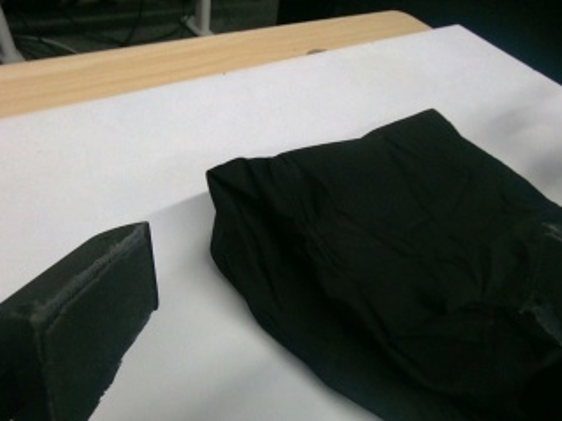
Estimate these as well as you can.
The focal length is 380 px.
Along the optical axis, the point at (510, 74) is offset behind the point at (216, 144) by 17.4cm.
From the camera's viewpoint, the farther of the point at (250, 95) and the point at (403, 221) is the point at (250, 95).
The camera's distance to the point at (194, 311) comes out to 18.8cm.
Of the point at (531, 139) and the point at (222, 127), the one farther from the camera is the point at (531, 139).
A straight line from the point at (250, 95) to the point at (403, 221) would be 16.6cm long.
